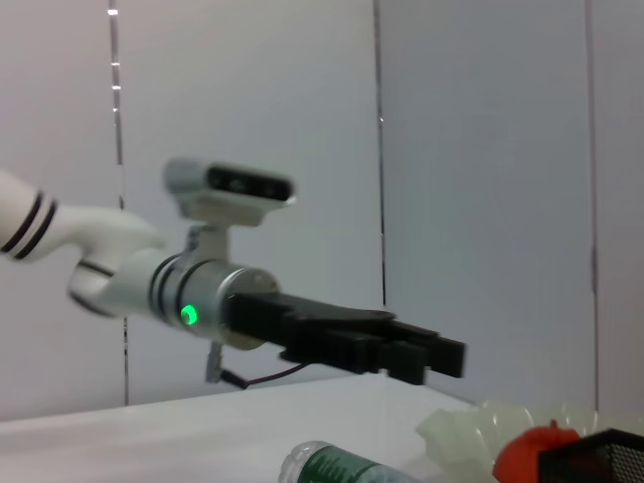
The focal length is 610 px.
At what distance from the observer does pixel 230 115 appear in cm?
90.2

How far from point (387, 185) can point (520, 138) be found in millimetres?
288

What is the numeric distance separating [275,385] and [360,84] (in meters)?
0.492

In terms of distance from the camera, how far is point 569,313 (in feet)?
2.226

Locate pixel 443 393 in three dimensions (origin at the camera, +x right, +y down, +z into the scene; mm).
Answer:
(162, 215, 869)

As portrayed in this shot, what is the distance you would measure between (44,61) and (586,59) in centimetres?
66.4

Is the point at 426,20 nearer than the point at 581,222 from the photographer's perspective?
No

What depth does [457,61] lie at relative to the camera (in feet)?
2.719

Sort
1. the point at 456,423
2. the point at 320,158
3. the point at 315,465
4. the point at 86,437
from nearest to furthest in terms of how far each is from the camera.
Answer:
the point at 315,465 < the point at 456,423 < the point at 86,437 < the point at 320,158

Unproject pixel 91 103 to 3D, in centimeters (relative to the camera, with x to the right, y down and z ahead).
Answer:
(-32.1, -18.9, 82.9)

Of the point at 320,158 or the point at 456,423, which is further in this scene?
the point at 320,158

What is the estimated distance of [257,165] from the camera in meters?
0.918

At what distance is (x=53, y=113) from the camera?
31.95 inches

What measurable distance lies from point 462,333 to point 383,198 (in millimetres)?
269

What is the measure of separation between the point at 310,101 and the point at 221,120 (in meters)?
0.144

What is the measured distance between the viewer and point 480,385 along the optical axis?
807 mm

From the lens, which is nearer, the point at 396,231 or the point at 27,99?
the point at 27,99

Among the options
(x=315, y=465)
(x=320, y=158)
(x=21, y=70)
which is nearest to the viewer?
(x=315, y=465)

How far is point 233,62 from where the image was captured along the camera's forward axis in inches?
35.55

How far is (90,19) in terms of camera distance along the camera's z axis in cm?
82.8

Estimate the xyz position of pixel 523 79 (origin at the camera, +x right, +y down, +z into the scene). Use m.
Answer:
(0.230, -0.193, 0.726)

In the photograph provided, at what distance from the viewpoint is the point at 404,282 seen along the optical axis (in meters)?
0.953

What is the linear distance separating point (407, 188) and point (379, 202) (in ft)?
0.233
